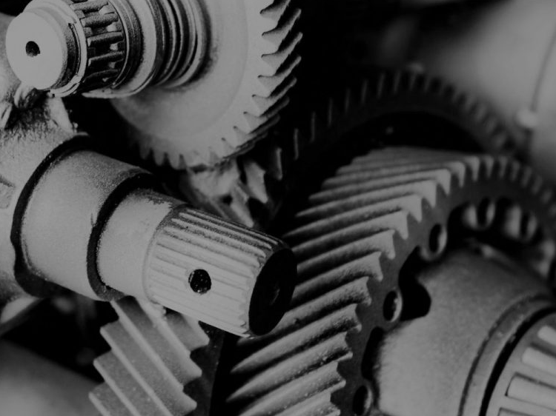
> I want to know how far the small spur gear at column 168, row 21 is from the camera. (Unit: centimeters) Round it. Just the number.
52
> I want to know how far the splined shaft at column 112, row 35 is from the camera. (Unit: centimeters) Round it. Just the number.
50
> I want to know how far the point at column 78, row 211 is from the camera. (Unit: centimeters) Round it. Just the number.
50
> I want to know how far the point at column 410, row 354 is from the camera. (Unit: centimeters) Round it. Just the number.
56
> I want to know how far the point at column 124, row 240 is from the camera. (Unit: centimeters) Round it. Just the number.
50
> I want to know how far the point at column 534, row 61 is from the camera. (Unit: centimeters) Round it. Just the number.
73
